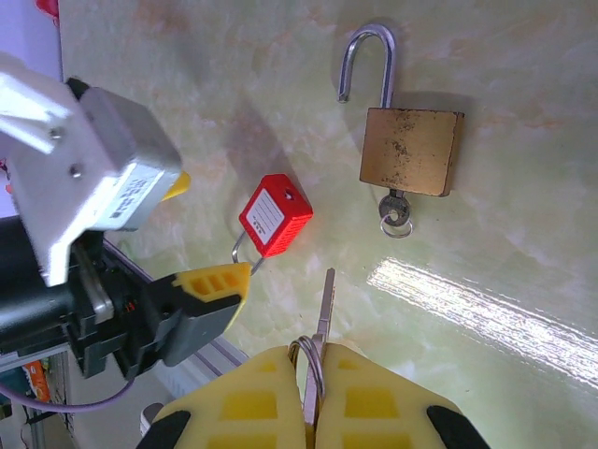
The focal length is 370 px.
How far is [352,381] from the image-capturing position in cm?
7.4

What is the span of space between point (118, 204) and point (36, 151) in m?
0.035

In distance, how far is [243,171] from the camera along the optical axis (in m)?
0.288

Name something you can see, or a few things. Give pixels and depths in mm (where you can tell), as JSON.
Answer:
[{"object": "key", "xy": [323, 304]}, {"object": "brass padlock", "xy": [411, 149], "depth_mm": 174}]

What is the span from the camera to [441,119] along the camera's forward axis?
0.164 meters

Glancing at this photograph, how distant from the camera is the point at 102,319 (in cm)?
15.6

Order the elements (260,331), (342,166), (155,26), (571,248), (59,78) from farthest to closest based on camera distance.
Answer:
(59,78), (155,26), (260,331), (342,166), (571,248)

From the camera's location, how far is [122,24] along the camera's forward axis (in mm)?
391

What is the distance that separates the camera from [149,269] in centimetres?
43.1

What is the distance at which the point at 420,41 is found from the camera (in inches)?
7.12

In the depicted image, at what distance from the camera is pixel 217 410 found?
0.065 m

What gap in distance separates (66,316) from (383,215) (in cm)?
16.4

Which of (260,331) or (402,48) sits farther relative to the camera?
(260,331)

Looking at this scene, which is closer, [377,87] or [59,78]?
[377,87]

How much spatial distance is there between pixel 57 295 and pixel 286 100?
0.175m

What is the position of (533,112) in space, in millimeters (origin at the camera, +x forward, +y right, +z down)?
(153, 99, -48)

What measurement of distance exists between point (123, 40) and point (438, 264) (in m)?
0.405

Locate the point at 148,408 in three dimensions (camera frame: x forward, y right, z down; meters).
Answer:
(0.437, -0.186, 0.222)
